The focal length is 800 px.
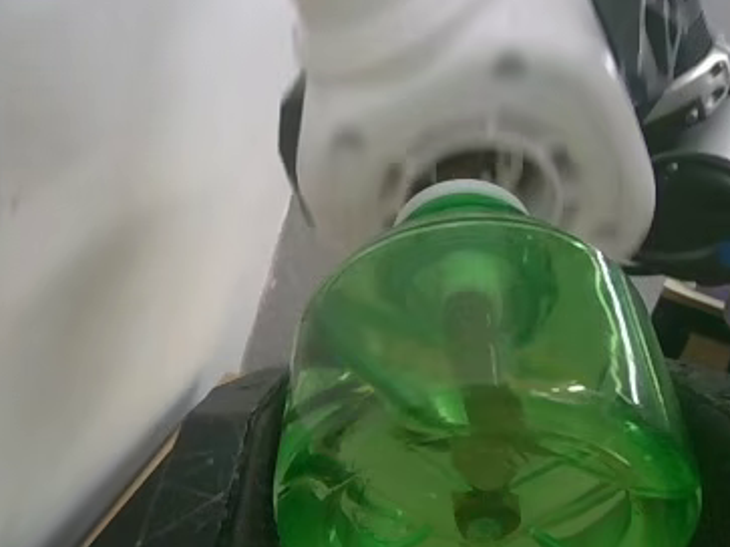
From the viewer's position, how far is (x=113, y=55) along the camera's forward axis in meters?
0.328

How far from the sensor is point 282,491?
7.8cm

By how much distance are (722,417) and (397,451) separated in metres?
0.031

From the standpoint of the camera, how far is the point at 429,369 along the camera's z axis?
76 millimetres

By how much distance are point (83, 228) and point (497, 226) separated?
0.288 metres

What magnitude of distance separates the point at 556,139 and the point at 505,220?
0.039 meters

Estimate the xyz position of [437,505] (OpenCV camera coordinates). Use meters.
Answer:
(0.007, 0.024, 0.080)

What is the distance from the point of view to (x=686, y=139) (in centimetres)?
28.9

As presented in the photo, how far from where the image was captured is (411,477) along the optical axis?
7.9 cm

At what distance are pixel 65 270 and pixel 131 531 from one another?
297 millimetres

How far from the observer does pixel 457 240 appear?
9.1 cm

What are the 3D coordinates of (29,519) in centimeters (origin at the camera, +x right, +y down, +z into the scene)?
(-15.9, 11.7, 37.8)

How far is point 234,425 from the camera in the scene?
0.078 meters

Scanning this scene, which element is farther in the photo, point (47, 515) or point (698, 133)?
point (47, 515)

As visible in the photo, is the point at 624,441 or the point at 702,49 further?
the point at 702,49

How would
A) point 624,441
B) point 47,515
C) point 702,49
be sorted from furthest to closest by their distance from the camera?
point 47,515
point 702,49
point 624,441

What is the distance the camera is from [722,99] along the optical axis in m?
0.292

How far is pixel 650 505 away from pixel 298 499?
3.5cm

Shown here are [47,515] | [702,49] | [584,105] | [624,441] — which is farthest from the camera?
[47,515]

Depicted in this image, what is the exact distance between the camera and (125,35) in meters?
0.334

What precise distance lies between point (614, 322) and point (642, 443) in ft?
0.048

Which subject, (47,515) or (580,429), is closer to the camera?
(580,429)

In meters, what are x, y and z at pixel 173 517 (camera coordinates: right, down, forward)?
(-0.016, 0.020, 0.066)
